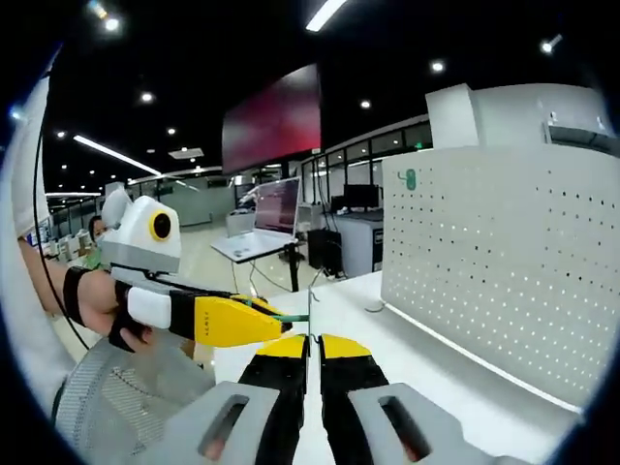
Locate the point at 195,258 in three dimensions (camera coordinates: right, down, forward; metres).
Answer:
(-2.377, 0.375, 3.626)

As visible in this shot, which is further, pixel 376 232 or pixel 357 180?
pixel 357 180

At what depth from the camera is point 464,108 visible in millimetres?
1600

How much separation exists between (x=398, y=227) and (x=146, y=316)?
0.453 m

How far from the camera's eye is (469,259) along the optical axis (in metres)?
0.271

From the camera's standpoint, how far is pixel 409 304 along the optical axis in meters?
0.417

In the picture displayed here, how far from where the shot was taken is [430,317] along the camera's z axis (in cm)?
35.7

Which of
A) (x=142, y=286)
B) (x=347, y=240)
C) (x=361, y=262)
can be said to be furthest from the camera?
(x=347, y=240)

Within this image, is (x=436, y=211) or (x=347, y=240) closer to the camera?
(x=436, y=211)

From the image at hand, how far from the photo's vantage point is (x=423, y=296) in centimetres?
37.6

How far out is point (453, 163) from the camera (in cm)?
27.2

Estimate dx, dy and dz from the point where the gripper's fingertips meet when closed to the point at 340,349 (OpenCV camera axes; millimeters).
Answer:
(1, -4, -42)

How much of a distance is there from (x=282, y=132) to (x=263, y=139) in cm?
10.6

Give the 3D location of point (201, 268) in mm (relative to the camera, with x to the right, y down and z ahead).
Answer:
(-1901, 496, 3075)

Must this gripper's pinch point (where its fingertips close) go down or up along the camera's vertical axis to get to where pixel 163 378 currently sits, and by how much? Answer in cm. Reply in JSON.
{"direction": "down", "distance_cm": 13.5}

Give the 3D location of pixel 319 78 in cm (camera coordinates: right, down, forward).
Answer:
(1.9, -52.7, 51.9)

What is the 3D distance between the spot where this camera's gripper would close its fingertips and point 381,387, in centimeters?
7.6

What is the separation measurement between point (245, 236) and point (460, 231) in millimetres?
872

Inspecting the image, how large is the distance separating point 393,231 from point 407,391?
430 millimetres

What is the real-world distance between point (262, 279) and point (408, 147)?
11.655 ft

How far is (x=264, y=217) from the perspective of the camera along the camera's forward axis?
0.926m

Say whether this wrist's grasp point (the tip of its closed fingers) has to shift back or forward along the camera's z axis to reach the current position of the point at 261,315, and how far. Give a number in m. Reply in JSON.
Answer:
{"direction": "back", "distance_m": 0.024}

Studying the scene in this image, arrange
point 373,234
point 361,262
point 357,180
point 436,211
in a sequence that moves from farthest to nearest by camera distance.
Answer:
1. point 357,180
2. point 361,262
3. point 373,234
4. point 436,211

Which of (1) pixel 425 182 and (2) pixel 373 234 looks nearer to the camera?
(1) pixel 425 182

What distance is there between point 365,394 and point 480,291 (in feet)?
1.088

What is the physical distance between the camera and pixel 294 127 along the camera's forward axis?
1.993ft

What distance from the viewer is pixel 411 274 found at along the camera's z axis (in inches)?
15.99
